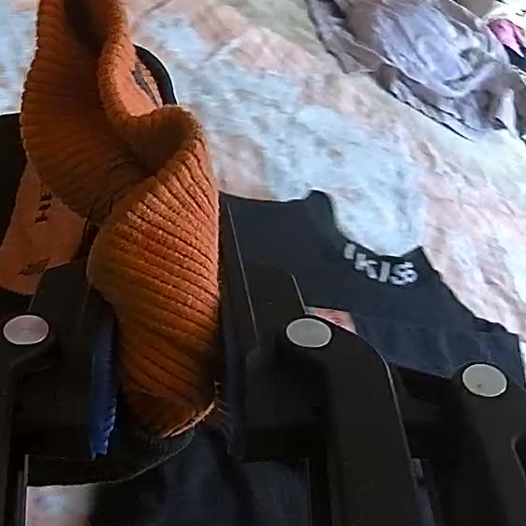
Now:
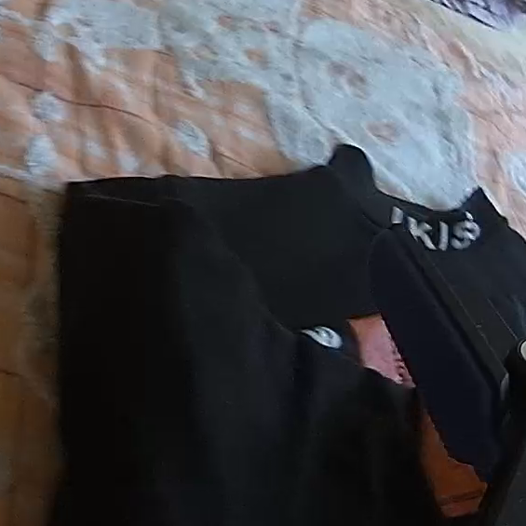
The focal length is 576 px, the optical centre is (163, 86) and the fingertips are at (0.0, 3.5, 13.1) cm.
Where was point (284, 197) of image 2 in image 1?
[268, 217]
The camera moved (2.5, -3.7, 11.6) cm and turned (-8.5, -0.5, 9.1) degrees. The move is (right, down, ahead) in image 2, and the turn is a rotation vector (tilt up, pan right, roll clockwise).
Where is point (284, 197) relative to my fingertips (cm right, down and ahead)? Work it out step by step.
Same point in image 1: (268, 217)
Lens distortion: small
Without the rotation = (268, 217) rotated by (8.5, 0.5, -9.1) degrees = (283, 112)
Parallax in y = 112 - 197 = -85 px
Pixels from centre = 112 - 86 = 26 px
Depth = (focal length * move down - pixels from centre * move ahead) / parallax = (576 * (-3.7) - 26 * 11.6) / (-85) = (-2131.2 - 301.6) / (-85) = -2432.8 / (-85) = 28.6 cm
Right of the camera: about 6.2 cm
Down from the camera: about 5.7 cm
Offset = (right, down, depth) - fingertips = (6.2, 5.7, 28.6) - (0.0, 3.5, 13.1) = (6.2, 2.2, 15.5) cm
Between the fingers? no
